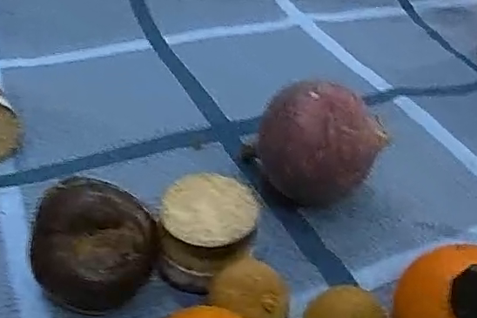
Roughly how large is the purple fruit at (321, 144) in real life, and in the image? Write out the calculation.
True span ≈ 4.7 cm
Opposite edges: (265, 109), (367, 174)
Span in the image = √((367 − 265)² + (174 − 109)²) = 121 px
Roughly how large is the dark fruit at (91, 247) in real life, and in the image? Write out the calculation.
True span ≈ 4.2 cm
Opposite edges: (71, 309), (113, 185)
Span in the image = √((113 − 71)² + (309 − 185)²) = 131 px
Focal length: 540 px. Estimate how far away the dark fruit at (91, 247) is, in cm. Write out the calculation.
Depth = focal length × true span / span in the image = 540 × 4.2 / 131 = 17.3 cm
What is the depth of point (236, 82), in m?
0.288
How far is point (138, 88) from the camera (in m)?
0.284
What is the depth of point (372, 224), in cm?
20.6
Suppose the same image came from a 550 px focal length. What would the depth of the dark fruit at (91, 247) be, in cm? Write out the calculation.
Depth = focal length × true span / span in the image = 550 × 4.2 / 131 = 17.6 cm
